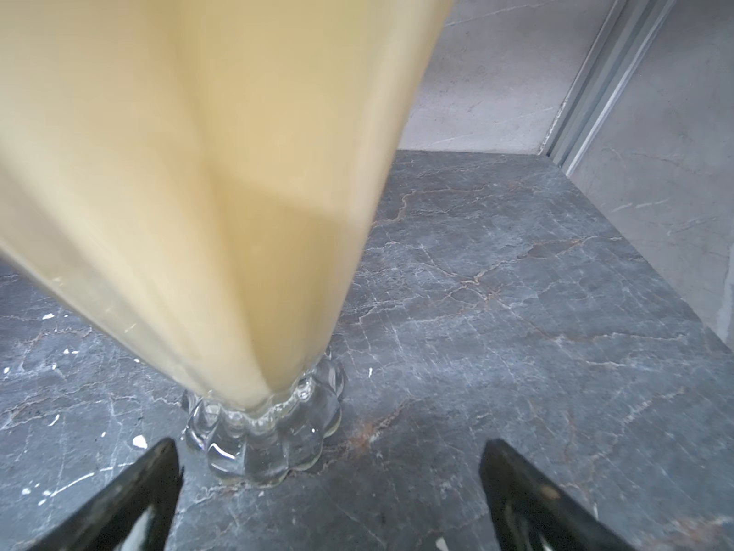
1. Say the depth of the spot at pixel [519, 259].
~288 mm
2. How far back is the spot at pixel [472, 45] relative to the spot at pixel [318, 415], as seen by the camera?
~191 mm
3. Let me check the distance from the spot at pixel [519, 259] to the spot at pixel [558, 402].
~122 mm
4. From this vantage point, how far off is the spot at pixel [683, 276]?
~325 mm
5. I'd like the distance from the camera to the spot at pixel [698, 139].
~320 mm
6. For this image, determine the depth of the spot at pixel [581, 93].
~408 mm
7. What distance separates the spot at pixel [683, 276] from the spot at pixel [698, 139]?
~119 mm
